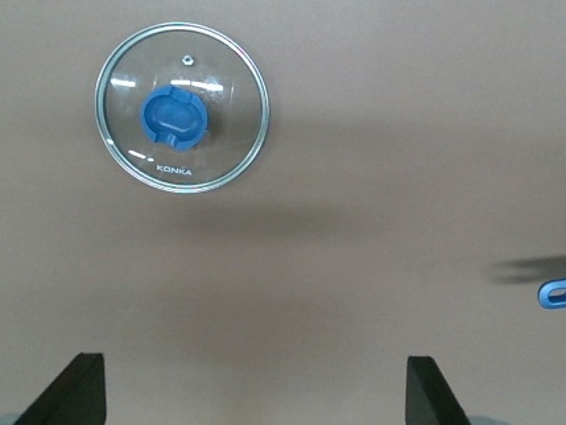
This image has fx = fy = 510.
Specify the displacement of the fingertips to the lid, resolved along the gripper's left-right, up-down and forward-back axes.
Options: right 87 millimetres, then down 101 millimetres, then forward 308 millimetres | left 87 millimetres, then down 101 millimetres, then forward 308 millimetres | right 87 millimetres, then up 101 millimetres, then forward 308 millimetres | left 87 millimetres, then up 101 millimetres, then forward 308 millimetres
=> left 87 millimetres, then up 101 millimetres, then forward 308 millimetres
